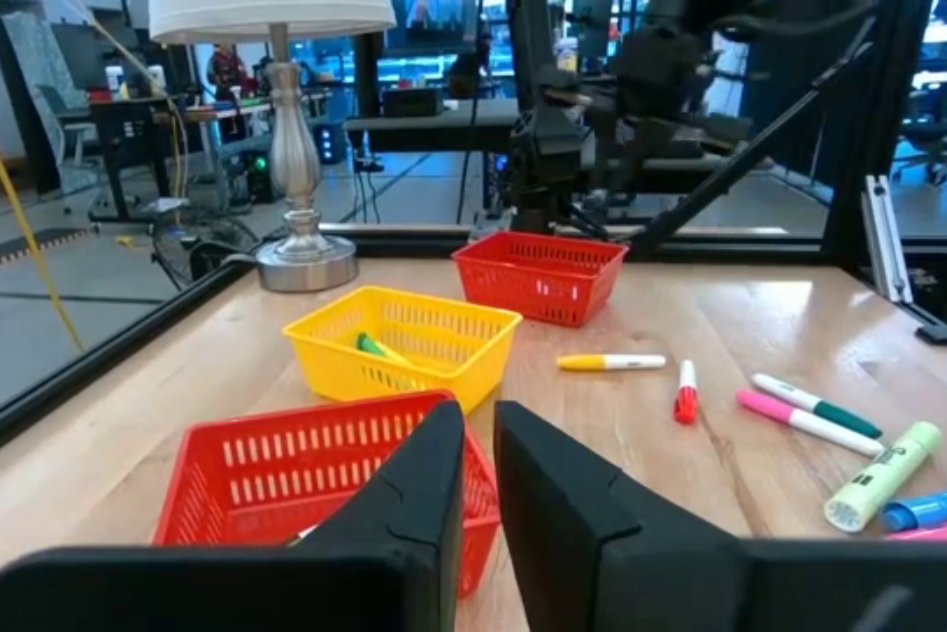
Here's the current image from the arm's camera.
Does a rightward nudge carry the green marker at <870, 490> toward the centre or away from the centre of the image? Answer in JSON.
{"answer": "away from the centre"}
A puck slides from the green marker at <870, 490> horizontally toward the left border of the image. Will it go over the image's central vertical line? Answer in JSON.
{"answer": "yes"}
